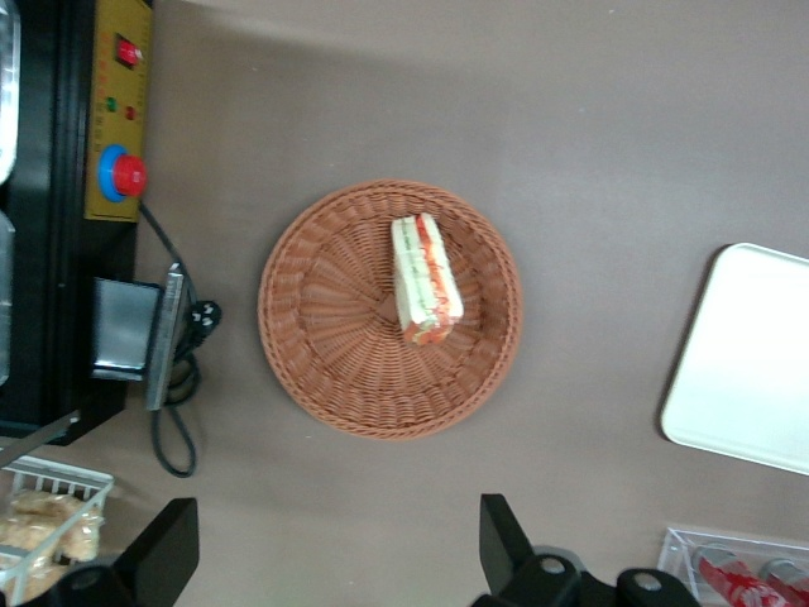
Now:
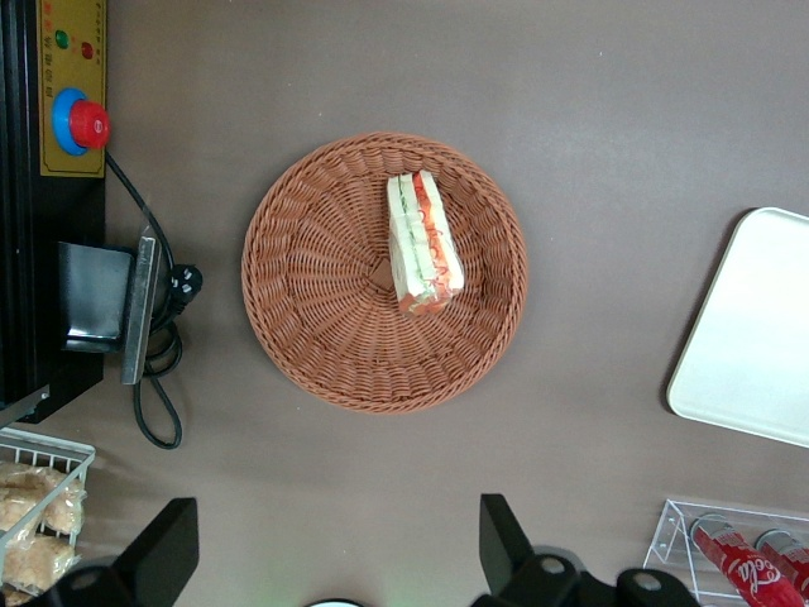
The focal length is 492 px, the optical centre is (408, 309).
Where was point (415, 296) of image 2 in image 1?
[418, 324]
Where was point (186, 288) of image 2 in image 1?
[206, 322]
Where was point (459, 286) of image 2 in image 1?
[459, 315]
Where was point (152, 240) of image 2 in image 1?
[179, 276]
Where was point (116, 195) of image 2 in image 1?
[146, 238]
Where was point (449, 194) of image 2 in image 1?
[448, 234]
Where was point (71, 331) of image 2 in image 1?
[99, 361]
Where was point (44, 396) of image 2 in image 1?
[74, 420]
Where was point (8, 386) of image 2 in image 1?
[43, 409]
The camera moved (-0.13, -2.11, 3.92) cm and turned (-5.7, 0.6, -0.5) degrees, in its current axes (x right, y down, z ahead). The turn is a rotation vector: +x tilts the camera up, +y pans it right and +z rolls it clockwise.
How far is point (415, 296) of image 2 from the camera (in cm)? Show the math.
In image 1: (418, 324)
Lens distortion: small
Without the rotation = (418, 324) rotated by (5.7, -0.6, 0.5) degrees = (413, 275)
Shift in y = 275 − 296 = -21 px
Pixels from centre = 275 − 309 = -34 px
Depth = (focal length × move down − pixels from centre × move ahead) ÷ shift = (492 × (-2.11) − (-34) × 3.92) ÷ (-21) = (-1038.12 − (-133.28)) ÷ (-21) = -904.84 ÷ (-21) = 43.1 cm
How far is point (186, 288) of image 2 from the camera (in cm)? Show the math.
In image 1: (206, 322)
Lens distortion: small
Without the rotation = (206, 322) rotated by (5.7, -0.6, 0.5) degrees = (200, 271)
Shift in y = 271 − 288 = -17 px
Pixels from centre = 271 − 309 = -38 px
Depth = (focal length × move down − pixels from centre × move ahead) ÷ shift = (492 × (-2.11) − (-38) × 3.92) ÷ (-17) = (-1038.12 − (-148.96)) ÷ (-17) = -889.16 ÷ (-17) = 52.3 cm
